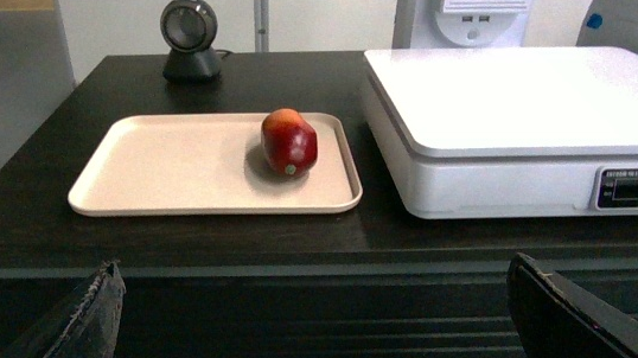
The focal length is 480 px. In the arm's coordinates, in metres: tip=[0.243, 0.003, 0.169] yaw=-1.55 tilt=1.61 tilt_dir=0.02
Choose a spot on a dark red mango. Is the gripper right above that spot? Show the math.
Dark red mango: pixel (289, 141)
Going straight down, the gripper lands: below the image
Offset right in the image ≈ 0.014 m
Offset up in the image ≈ 0.374 m
Image right, in the arm's axes = (cos(yaw), sin(yaw)) = (cos(-1.55), sin(-1.55)) = (0.021, -1.000)
Image up, in the arm's axes = (-sin(yaw), cos(yaw)) = (1.000, 0.021)
Move = offset right × image right + offset up × image up = 0.014 × (0.021, -1.000) + 0.374 × (1.000, 0.021) = (0.374, -0.006) m
New position = tip + move = (0.243, 0.003) + (0.374, -0.006) = (0.617, -0.003) m
Length of the move = √(0.374² + (-0.006)²) = 0.374 m
Lined up (within 0.02 m)? 0.374 ≥ 0.02, so no
